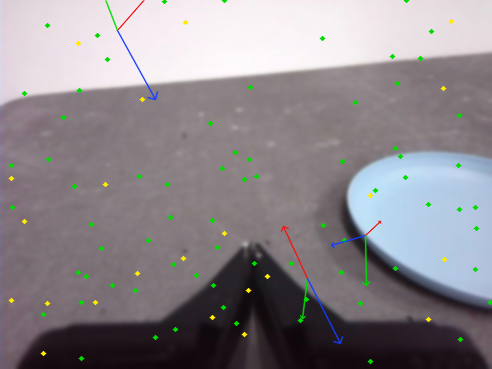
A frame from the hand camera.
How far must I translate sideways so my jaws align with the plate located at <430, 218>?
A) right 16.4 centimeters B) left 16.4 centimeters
A

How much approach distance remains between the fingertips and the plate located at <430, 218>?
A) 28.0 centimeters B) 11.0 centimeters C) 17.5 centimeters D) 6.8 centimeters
C

